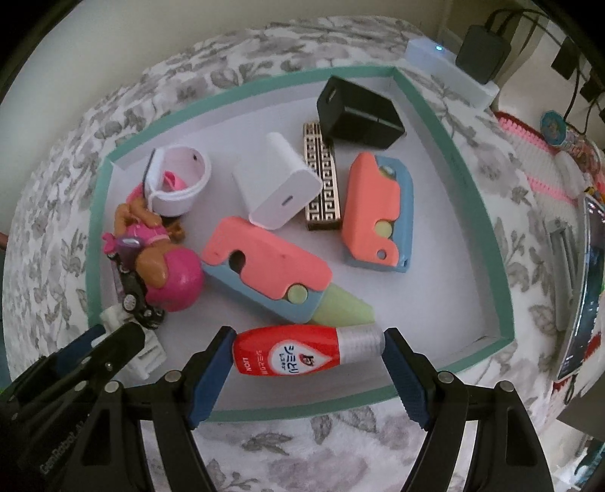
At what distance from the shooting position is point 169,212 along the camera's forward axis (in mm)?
127

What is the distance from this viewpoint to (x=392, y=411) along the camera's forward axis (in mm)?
122

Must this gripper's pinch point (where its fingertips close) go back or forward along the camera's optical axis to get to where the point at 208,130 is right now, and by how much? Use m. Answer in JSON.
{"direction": "forward", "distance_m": 0.040}

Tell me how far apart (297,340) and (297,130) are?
0.495 ft

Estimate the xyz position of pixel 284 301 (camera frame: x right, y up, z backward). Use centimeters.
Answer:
(-1.1, -1.8, -11.8)

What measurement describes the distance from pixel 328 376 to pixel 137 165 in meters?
0.253

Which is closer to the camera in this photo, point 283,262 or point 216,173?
point 283,262

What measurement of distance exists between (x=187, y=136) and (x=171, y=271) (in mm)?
146

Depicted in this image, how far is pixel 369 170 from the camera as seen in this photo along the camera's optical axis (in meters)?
0.125

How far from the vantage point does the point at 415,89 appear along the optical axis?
5.08 inches

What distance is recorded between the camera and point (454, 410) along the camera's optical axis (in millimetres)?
52

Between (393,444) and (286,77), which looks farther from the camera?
(286,77)

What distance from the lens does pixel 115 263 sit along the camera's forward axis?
14.4 centimetres

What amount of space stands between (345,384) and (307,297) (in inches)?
2.39

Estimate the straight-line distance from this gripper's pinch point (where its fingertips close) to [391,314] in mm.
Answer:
50

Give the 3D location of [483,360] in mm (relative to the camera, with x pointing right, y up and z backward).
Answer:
(99, -52, -95)

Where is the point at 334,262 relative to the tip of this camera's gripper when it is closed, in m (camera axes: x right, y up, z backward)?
(0.015, 0.039, -0.010)

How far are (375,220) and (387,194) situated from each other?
0.73 inches

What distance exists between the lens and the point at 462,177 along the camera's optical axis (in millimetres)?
123

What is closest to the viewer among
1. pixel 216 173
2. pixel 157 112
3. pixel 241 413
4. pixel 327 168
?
pixel 241 413

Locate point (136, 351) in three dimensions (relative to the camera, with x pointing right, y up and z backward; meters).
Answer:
(-0.102, -0.051, -0.105)

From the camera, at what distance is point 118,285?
0.459 ft

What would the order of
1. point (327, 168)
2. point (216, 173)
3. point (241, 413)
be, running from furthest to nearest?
point (216, 173), point (327, 168), point (241, 413)

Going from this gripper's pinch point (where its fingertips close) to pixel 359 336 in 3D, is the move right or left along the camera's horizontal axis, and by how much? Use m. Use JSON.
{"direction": "right", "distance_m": 0.024}

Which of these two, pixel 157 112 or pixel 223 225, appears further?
pixel 157 112

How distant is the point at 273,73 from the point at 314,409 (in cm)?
28.4

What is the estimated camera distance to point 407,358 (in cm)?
8.4
